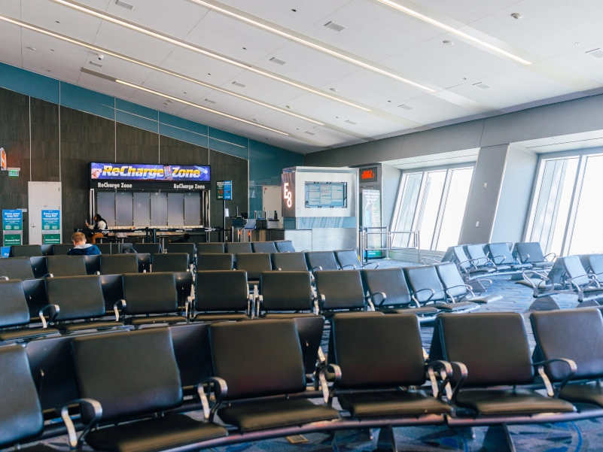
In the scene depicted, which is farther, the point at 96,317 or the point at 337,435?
the point at 96,317

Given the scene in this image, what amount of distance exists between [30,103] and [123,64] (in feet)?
16.5

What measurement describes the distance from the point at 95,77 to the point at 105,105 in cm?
207

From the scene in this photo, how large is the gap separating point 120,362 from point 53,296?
238cm

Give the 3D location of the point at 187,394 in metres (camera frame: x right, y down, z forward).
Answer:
(-0.64, 0.95, 3.06)

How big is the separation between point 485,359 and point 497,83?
28.1 ft

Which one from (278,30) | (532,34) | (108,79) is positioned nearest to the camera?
(532,34)

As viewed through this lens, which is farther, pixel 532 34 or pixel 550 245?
pixel 550 245

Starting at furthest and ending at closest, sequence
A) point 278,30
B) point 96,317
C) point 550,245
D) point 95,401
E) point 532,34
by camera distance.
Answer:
point 550,245
point 278,30
point 532,34
point 96,317
point 95,401

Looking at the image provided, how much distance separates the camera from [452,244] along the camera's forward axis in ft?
51.4

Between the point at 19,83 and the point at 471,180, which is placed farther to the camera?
the point at 19,83

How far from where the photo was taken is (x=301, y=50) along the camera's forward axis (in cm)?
1022

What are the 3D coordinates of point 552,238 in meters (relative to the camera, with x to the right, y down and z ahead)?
(5.97, 0.29, 12.81)

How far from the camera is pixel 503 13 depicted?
749 centimetres

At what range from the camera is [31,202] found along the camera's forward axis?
1691cm

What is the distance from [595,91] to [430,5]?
4667 millimetres

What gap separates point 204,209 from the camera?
62.3 ft

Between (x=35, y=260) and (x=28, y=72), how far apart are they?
12627 mm

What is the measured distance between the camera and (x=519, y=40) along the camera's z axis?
27.4 ft

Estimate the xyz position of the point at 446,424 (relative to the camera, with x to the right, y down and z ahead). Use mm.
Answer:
(760, 1045, 2846)

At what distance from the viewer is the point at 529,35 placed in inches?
319

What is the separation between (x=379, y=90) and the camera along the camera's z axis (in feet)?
39.2

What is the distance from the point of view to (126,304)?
16.2ft
